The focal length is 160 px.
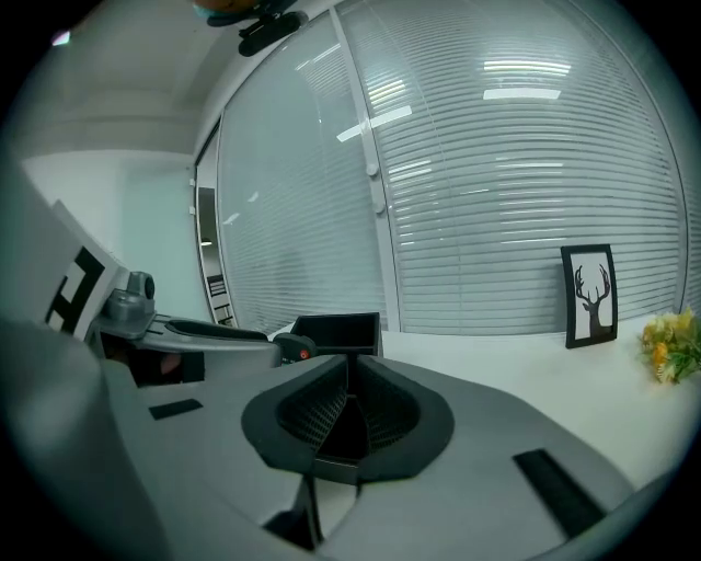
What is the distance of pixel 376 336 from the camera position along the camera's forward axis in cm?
19.6

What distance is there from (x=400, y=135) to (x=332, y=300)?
0.529 m

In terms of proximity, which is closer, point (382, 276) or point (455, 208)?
point (455, 208)

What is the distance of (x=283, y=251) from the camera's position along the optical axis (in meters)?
0.632

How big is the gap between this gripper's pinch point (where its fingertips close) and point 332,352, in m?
0.103

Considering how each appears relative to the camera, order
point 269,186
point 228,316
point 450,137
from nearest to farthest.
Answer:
point 450,137 < point 269,186 < point 228,316

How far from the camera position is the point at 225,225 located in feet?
2.900

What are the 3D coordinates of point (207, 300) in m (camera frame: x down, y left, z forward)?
(0.271, 1.671, 1.539)

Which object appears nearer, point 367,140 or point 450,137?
point 450,137

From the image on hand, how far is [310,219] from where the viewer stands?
53.3cm

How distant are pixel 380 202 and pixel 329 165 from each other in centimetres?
22.6

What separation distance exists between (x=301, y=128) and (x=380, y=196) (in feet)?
1.455

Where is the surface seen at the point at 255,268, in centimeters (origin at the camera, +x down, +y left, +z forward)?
(-4.2, 49.1, 76.8)

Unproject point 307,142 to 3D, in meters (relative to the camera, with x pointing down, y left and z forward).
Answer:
(-0.474, 0.160, 0.479)

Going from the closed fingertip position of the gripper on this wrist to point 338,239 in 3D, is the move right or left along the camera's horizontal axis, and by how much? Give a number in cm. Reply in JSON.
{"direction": "left", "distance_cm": 3.4}

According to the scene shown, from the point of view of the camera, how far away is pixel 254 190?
667 mm

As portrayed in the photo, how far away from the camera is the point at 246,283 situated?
2.777ft

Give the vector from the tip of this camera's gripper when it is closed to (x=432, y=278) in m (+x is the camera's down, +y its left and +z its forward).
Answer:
(-0.049, -0.201, 0.274)

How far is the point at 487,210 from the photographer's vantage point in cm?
28.7

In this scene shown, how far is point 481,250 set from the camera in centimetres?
31.2

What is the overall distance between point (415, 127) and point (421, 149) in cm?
6.7

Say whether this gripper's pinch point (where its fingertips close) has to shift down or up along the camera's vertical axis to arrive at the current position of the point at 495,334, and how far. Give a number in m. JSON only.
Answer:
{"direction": "down", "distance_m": 0.088}

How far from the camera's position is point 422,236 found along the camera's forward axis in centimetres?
37.4

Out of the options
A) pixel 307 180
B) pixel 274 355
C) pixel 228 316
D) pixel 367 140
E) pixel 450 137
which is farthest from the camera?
pixel 228 316

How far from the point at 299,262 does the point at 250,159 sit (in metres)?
0.634

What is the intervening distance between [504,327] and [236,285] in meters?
1.282
